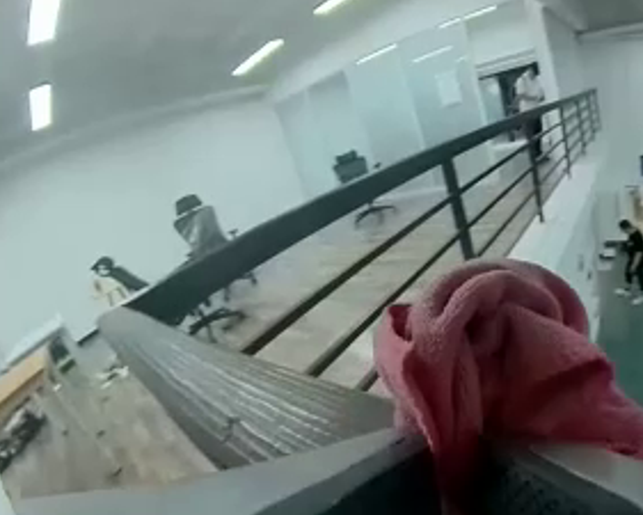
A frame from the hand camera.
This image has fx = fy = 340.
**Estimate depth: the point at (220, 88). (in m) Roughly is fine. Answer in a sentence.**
From the viewpoint of this photo, the point at (220, 88) is 6.6 m away.

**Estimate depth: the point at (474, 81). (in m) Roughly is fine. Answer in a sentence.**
From the viewpoint of this photo, the point at (474, 81) is 4.1 m away.

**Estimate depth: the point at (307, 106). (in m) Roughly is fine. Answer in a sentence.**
From the viewpoint of this photo, the point at (307, 106) is 6.7 m away.

